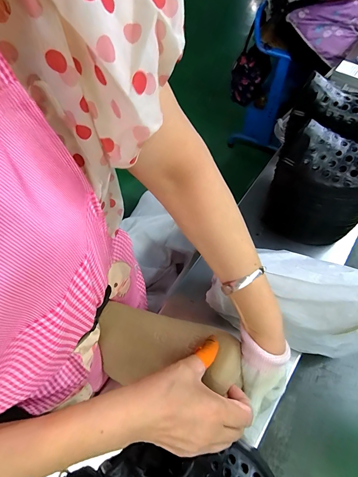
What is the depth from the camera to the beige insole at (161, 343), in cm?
36.8
